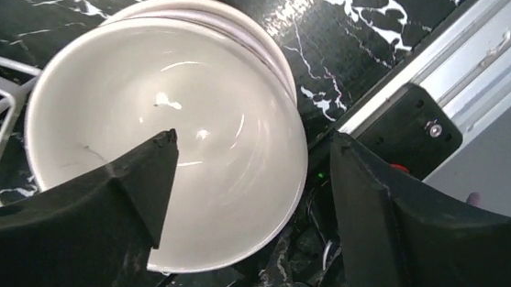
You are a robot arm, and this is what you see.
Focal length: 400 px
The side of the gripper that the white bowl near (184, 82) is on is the left.
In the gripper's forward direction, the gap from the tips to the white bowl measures 5.8 cm.
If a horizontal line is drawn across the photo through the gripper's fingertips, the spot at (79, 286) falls below it.
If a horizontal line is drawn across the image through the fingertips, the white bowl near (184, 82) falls above it.
